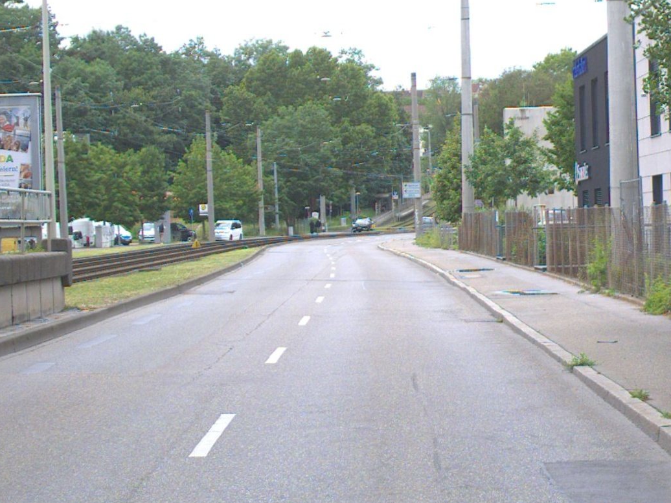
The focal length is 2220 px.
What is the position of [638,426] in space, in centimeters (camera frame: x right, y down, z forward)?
(222, 128, 1620)

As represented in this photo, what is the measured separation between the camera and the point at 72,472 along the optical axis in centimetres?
1337

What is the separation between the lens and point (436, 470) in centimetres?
1343

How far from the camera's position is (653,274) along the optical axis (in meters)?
36.7

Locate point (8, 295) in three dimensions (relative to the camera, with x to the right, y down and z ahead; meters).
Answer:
(-3.99, 0.53, 27.26)

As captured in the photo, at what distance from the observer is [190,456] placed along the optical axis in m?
14.2

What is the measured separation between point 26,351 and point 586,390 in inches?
317

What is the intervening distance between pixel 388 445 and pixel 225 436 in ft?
4.26

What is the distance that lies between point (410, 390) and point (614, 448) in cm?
495

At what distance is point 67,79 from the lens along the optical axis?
33.6 m

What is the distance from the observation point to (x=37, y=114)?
1334 inches

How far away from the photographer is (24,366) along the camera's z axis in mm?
23235

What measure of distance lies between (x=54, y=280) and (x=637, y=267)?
42.5 feet

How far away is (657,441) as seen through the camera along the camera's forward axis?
49.5ft

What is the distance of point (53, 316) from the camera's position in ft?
101

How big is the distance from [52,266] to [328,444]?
15.6 meters

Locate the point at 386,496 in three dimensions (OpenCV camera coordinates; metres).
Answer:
(0.29, 1.36, 12.38)
